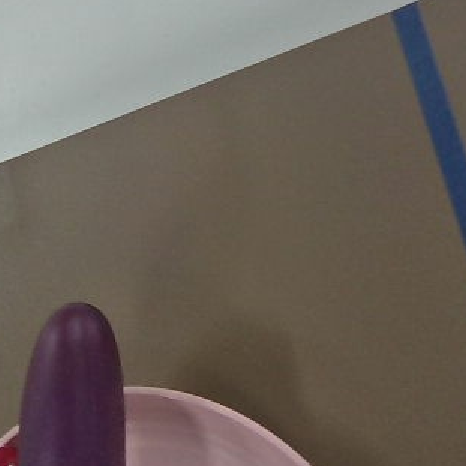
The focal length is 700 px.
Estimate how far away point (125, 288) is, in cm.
32.0
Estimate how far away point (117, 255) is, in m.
0.32
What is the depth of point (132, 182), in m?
0.32
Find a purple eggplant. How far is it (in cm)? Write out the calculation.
Location: (74, 400)
Opposite edges: (20, 443), (123, 441)
Apparent size = sqrt((123 - 20)**2 + (443 - 441)**2) = 103 px
Real size ~ 3.8 cm
Depth = focal length * real size / apparent size = 700 * 3.8 / 103 = 25.8 cm
